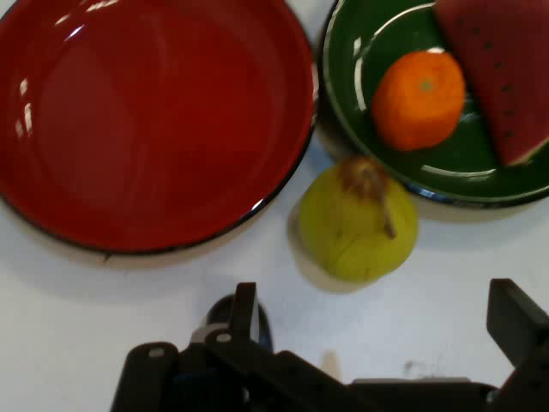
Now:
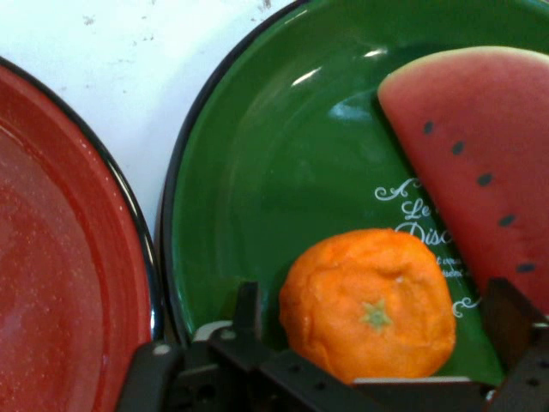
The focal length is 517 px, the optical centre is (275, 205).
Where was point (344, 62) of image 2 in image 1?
out of view
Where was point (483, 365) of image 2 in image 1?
[480, 145]
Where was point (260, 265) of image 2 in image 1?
[363, 87]
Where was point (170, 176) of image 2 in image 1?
[325, 29]
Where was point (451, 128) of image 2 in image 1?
[471, 20]
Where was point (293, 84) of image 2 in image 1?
out of view
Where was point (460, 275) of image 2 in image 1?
[471, 102]
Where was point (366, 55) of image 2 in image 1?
out of view
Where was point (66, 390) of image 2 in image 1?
[265, 132]
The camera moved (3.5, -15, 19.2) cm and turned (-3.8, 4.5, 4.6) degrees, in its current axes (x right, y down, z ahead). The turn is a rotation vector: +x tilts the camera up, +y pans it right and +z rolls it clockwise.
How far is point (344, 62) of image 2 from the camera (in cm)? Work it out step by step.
Match in image 1: out of view, so can't triangulate
Depth by eye ~ 23.3 cm
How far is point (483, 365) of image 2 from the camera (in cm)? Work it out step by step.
Match in image 1: (480, 145)
Lens distortion: small
Corrected for the turn = (480, 145) rotated by (3.8, -4.5, -4.6) degrees = (430, 98)
Parallax in y = 98 - 365 = -267 px
Pixels from centre = 98 - 205 = -107 px
Depth = (focal length * move down - pixels from centre * move ahead) / parallax = (517 * (-15) - (-107) * 19.2) / (-267) = (-7755 - (-2054.4)) / (-267) = -5700.6 / (-267) = 21.4 cm
